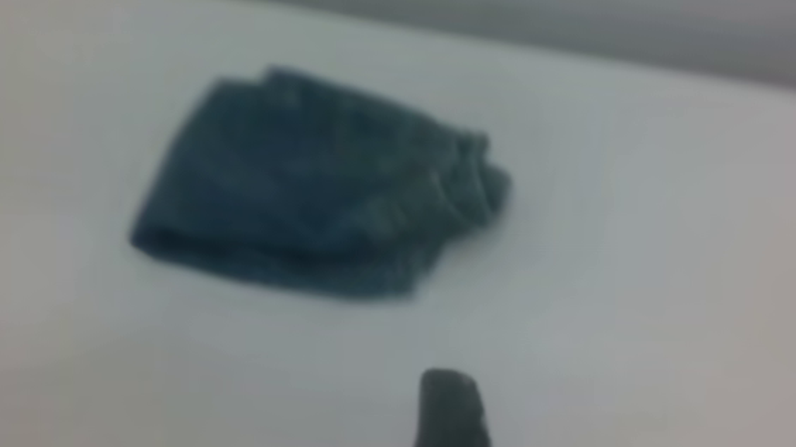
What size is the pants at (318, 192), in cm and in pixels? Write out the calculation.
Actual span ≈ 25.5 cm
Opposite edges: (169, 148), (461, 235)
Span in pixels = sqrt((461 - 169)^2 + (235 - 148)^2) = 305 px
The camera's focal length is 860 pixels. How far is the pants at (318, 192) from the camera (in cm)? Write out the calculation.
Distance from the camera = focal length * actual span / span in pixels = 860 * 25.5 / 305 = 71.9 cm
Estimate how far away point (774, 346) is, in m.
0.607
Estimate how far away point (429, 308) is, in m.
0.647
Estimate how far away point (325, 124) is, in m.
0.760
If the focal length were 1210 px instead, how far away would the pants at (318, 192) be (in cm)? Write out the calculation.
Distance from the camera = focal length * actual span / span in pixels = 1210 * 25.5 / 305 = 101.2 cm
